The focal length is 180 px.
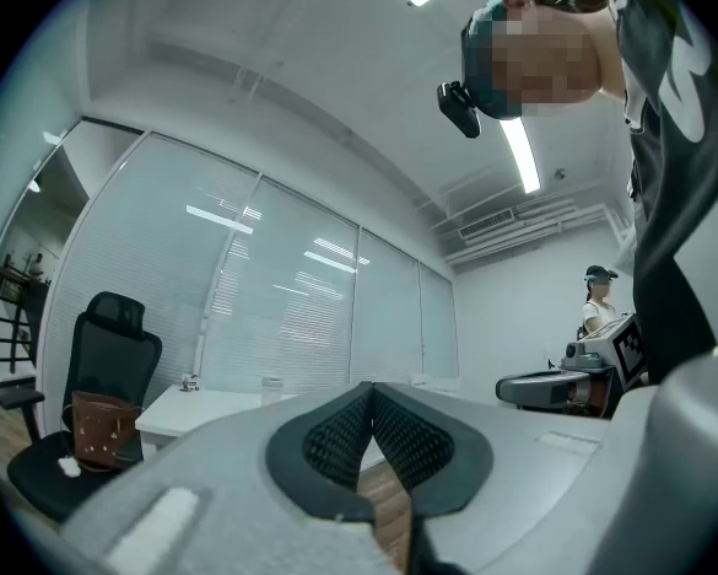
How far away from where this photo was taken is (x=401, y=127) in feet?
5.395

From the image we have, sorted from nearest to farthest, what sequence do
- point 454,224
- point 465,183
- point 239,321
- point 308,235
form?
point 239,321 → point 308,235 → point 465,183 → point 454,224

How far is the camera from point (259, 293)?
118.2 cm

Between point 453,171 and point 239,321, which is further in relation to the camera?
point 453,171

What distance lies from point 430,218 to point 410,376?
263.5cm

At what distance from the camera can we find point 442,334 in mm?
2513

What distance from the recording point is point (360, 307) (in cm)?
168.1

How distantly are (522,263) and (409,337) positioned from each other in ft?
7.503

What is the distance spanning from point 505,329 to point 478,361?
0.647 metres

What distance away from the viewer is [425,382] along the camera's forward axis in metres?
1.972

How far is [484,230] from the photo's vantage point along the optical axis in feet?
7.793

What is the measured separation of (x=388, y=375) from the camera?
5.550 feet

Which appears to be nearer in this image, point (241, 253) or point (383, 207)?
point (241, 253)

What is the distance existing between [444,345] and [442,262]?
1.412 meters

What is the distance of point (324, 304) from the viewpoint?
1476 mm

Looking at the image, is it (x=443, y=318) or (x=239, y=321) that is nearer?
(x=239, y=321)

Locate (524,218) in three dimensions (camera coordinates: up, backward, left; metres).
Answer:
(1.050, -2.064, -2.411)

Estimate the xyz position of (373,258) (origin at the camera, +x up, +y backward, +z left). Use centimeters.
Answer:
(30.9, -195.2, -15.6)

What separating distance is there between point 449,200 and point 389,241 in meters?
1.354

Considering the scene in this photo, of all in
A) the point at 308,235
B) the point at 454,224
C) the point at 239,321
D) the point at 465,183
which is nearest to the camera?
the point at 239,321

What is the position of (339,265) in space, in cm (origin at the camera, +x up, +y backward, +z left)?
(19.4, -165.8, 17.7)

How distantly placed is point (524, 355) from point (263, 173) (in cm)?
373.2

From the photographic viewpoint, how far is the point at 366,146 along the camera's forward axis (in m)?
2.088
